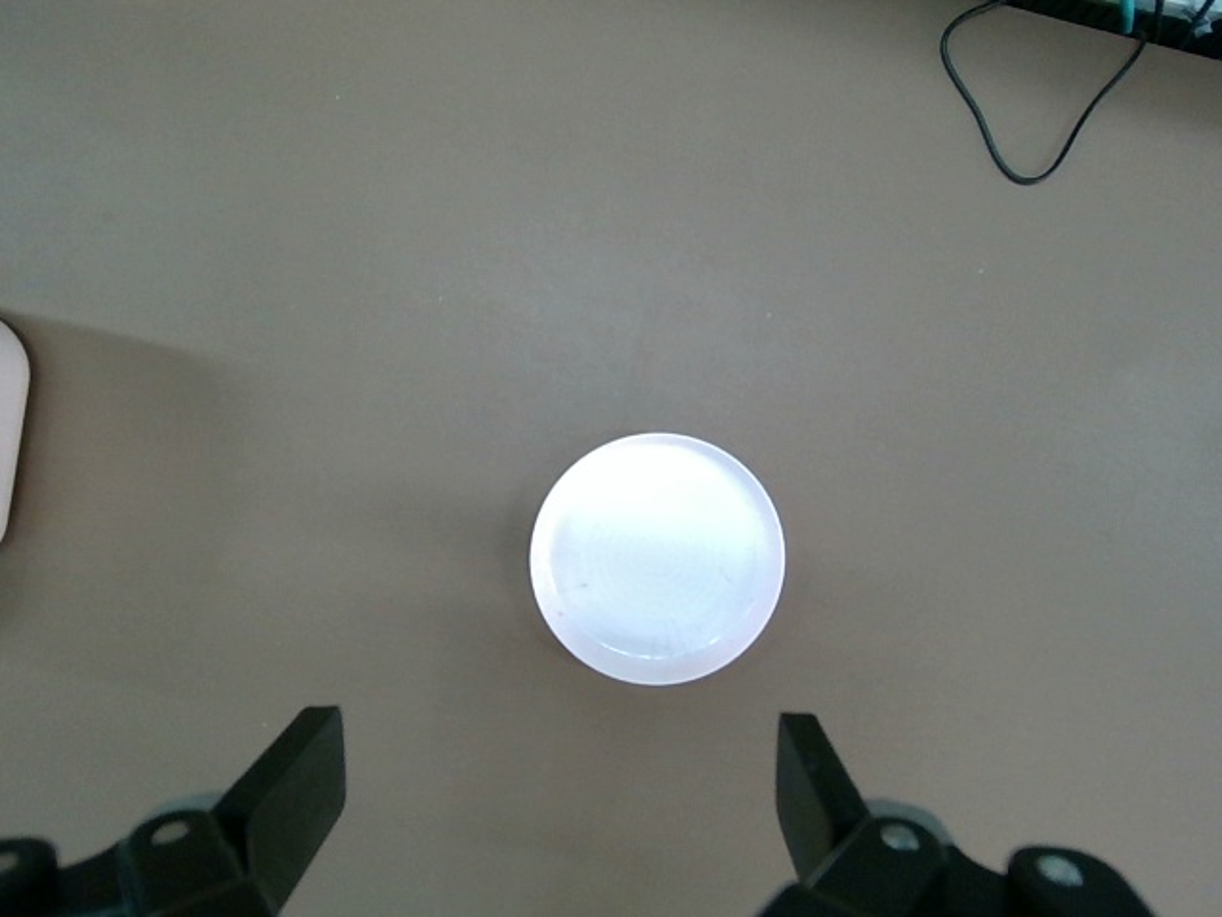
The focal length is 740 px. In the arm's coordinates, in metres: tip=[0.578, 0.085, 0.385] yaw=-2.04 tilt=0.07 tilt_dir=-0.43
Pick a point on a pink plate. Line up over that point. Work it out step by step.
Pink plate: at (659, 560)
Going straight down, the gripper lands at: (597, 522)
Offset right in the image ≈ 0.045 m
Offset up in the image ≈ -0.030 m
Image right, in the arm's axes = (cos(yaw), sin(yaw)) = (cos(-2.04), sin(-2.04)) = (-0.452, -0.892)
Image up, in the arm's axes = (-sin(yaw), cos(yaw)) = (0.892, -0.452)
Move = offset right * image right + offset up * image up = 0.045 * (-0.452, -0.892) + (-0.030) * (0.892, -0.452) = (-0.047, -0.027) m
Target = tip + move = (0.578, 0.085) + (-0.047, -0.027) = (0.531, 0.058) m
Length of the move = sqrt((-0.047)^2 + (-0.027)^2) = 0.054 m
Lined up before the move (within 0.02 m)? 0.054 >= 0.02, so no
